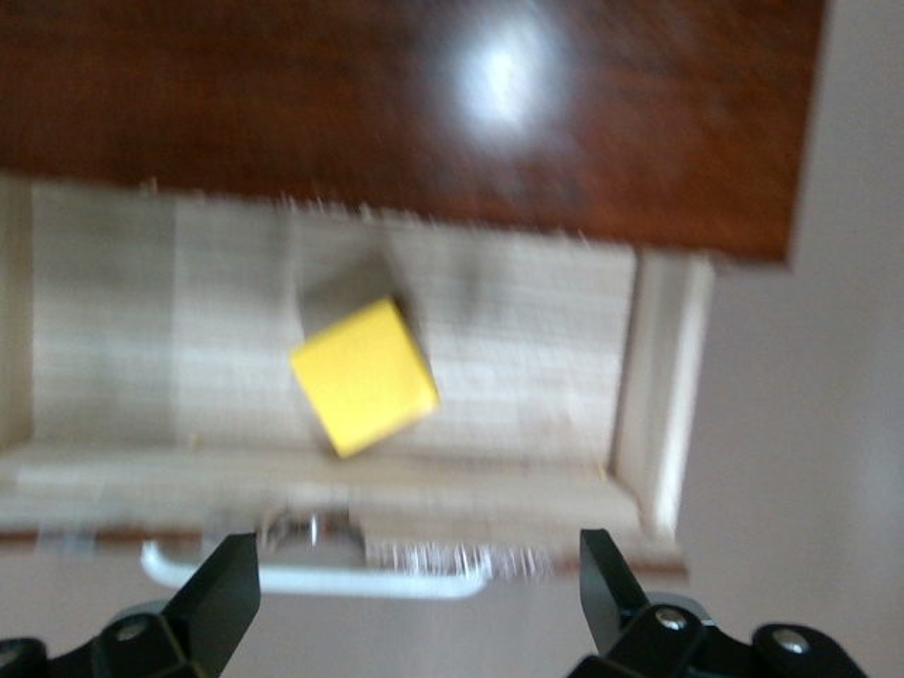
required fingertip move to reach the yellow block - 33 millimeters left, 33 millimeters up, 103 millimeters forward
